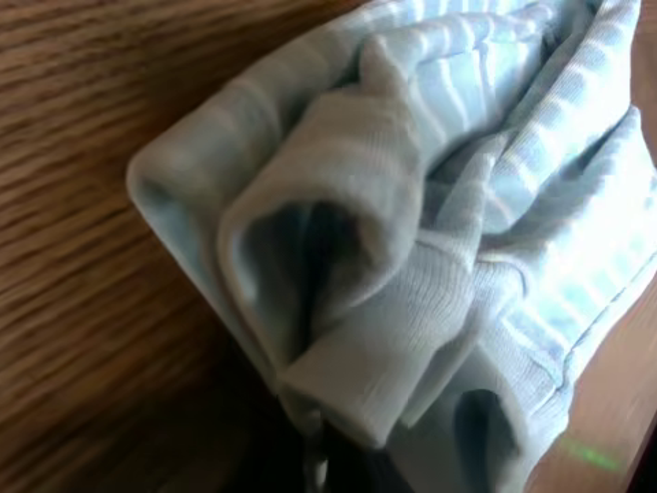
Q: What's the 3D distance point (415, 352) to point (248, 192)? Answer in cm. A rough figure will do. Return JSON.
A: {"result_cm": 4}
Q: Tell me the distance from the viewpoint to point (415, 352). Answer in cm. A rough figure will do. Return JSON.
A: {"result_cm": 7}
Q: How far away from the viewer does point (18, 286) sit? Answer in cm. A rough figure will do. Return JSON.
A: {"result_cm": 7}
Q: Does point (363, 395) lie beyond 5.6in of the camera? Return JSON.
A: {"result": false}
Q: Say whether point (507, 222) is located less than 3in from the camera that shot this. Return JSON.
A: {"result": false}
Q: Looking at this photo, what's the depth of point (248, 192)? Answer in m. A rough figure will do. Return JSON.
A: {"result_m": 0.07}
